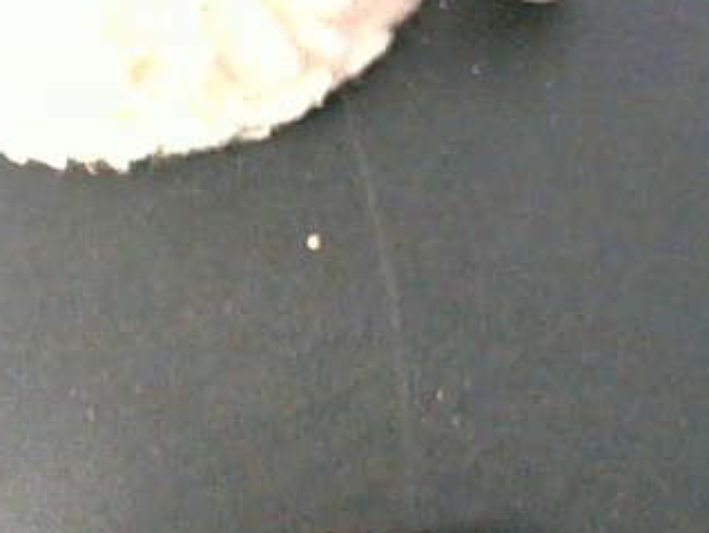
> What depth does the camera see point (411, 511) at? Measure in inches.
The depth is 4.1 inches.
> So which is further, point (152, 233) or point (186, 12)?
Point (152, 233) lies farther out.
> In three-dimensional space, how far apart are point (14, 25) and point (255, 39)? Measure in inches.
Just about 1.0 inches.
